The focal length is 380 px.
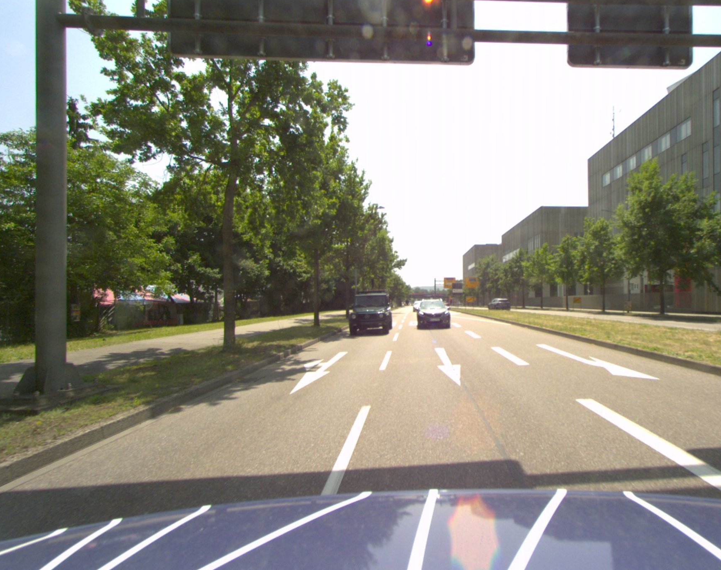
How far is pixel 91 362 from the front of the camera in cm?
1129

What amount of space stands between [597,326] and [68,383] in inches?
652

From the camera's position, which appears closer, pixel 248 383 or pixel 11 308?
pixel 248 383

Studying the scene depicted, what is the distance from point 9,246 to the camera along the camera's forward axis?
19.3 metres

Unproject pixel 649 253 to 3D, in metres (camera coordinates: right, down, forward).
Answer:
(21.70, -2.40, 24.80)

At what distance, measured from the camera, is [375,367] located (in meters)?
9.40

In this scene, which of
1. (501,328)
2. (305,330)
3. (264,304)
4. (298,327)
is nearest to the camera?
(501,328)

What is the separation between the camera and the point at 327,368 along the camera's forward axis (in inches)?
385

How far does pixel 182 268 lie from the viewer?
28970mm

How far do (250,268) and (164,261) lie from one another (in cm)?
1142

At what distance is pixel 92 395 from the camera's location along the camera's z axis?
700 cm

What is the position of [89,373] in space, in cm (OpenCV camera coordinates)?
(-582, 202, 973)

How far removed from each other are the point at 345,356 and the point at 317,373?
242cm

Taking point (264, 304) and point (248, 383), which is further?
point (264, 304)

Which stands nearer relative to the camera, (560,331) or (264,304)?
(560,331)

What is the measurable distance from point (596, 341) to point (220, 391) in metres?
9.94

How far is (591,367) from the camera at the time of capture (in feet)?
24.6

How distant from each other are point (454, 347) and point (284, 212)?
303 inches

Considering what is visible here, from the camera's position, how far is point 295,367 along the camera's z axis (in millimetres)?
10352

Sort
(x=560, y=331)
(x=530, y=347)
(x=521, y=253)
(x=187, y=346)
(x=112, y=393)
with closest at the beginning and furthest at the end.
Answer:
(x=112, y=393), (x=530, y=347), (x=560, y=331), (x=187, y=346), (x=521, y=253)

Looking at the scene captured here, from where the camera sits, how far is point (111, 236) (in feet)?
75.4

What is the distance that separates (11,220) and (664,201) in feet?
127

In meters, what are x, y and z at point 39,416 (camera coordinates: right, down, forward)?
(-4.24, 1.81, 6.08)
